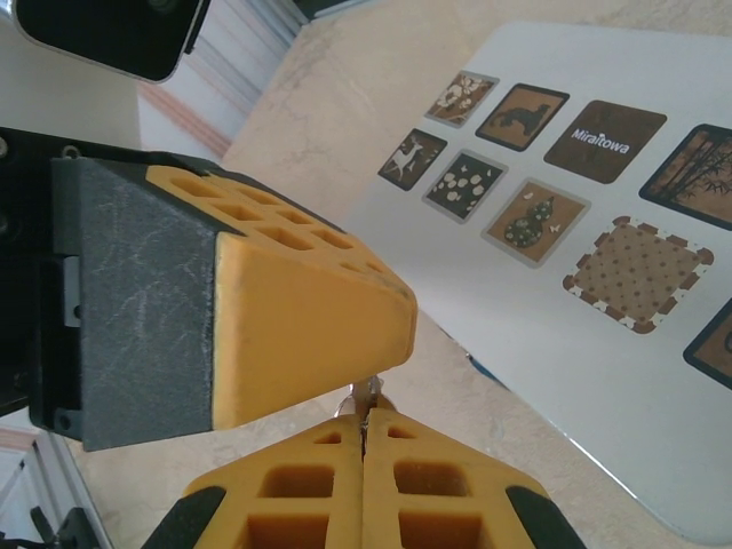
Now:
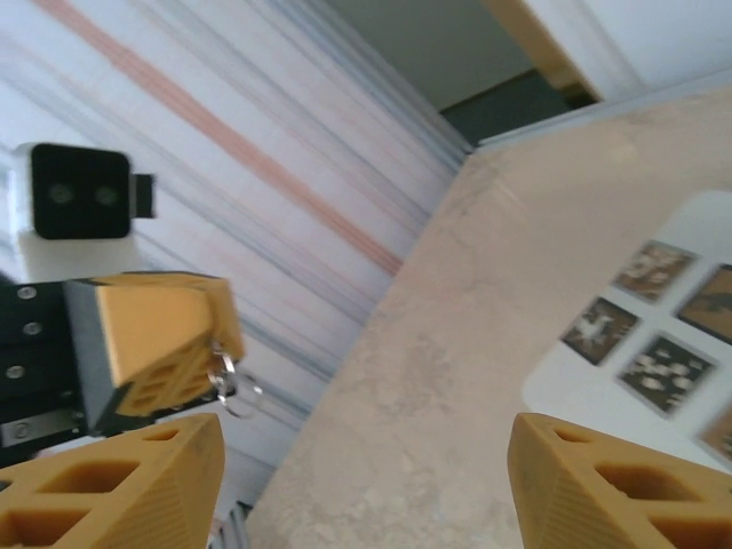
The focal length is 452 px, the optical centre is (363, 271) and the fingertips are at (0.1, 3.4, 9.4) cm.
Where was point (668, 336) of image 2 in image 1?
[469, 153]
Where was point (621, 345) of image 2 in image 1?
[431, 169]
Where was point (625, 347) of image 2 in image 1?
[433, 169]
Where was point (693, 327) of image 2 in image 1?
[489, 141]
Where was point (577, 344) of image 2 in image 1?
[392, 175]
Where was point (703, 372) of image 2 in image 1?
[494, 177]
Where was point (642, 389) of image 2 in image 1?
[444, 202]
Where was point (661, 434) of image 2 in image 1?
[456, 235]
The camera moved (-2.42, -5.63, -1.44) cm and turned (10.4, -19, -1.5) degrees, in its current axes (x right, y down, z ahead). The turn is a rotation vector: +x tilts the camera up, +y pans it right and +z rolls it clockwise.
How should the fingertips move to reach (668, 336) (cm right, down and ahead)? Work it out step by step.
In image 1: (469, 153)
Lens distortion: small
With the camera's turn undone = (469, 153) rotated by (-10.4, 19, 1.5) degrees = (644, 233)
Parallax in y = 233 − 336 = -103 px
Pixels from centre = 233 − 271 = -38 px
Depth = (focal length × move down − pixels from centre × move ahead) / parallax = (452 × (-5.63) − (-38) × (-1.44)) / (-103) = (-2544.76 − 54.72) / (-103) = -2599.48 / (-103) = 25.2 cm
Right of the camera ≈ 17.3 cm
Down from the camera ≈ 3.7 cm
Offset = (right, down, depth) − fingertips = (17.3, 3.7, 25.2) − (0.1, 3.4, 9.4) = (17.2, 0.3, 15.8) cm
Would closing now pinch that exact spot? no
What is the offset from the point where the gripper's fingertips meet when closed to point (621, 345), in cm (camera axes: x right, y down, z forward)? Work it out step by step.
In image 1: (431, 169)
Lens distortion: small
With the camera's turn undone = (431, 169) rotated by (-10.4, 19, 1.5) degrees = (597, 251)
Parallax in y = 251 − 345 = -94 px
Pixels from centre = 251 − 271 = -20 px
Depth = (focal length × move down − pixels from centre × move ahead) / parallax = (452 × (-5.63) − (-20) × (-1.44)) / (-94) = (-2544.76 − 28.8) / (-94) = -2573.56 / (-94) = 27.4 cm
Right of the camera ≈ 15.9 cm
Down from the camera ≈ 4.5 cm
Offset = (right, down, depth) − fingertips = (15.9, 4.5, 27.4) − (0.1, 3.4, 9.4) = (15.8, 1.1, 18.0) cm
Would closing now pinch that exact spot? no
